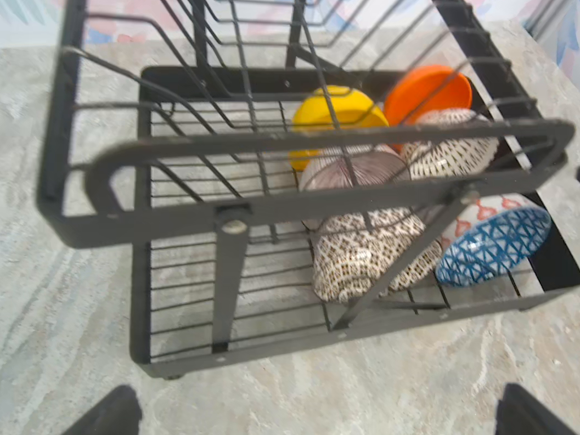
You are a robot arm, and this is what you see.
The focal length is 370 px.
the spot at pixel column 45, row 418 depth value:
303 mm
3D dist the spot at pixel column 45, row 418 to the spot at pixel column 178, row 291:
124 mm
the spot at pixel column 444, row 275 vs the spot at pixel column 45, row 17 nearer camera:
the spot at pixel column 444, row 275
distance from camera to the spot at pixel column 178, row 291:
358 mm
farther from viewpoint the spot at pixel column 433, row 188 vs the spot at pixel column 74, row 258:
the spot at pixel column 74, row 258
